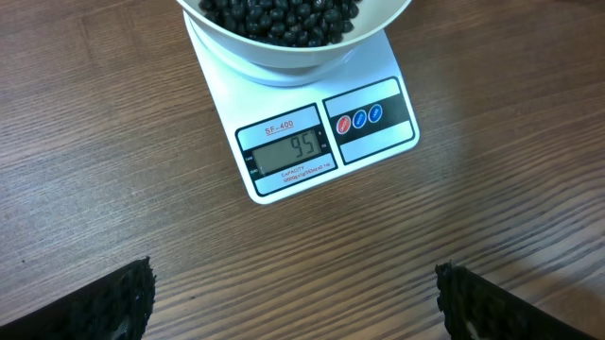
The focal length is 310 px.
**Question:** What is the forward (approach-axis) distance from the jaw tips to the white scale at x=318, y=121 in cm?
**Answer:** The white scale at x=318, y=121 lies ahead of the gripper tips, along the gripper axis, by 16.4 cm.

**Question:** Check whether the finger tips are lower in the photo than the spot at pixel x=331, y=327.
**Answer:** No.

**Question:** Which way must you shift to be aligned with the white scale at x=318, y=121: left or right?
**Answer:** To grasp the white scale at x=318, y=121, the jaws have to slide right.

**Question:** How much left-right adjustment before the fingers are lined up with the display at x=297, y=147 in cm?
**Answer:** Taken left-right from the claw, the display at x=297, y=147 is located 0.4 cm left.

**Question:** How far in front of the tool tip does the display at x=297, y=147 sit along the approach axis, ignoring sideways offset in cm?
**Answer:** The display at x=297, y=147 lies ahead of the gripper tips, along the gripper axis, by 15.4 cm.

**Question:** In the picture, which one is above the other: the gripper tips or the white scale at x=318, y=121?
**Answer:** The white scale at x=318, y=121 appears above the gripper tips in the picture.

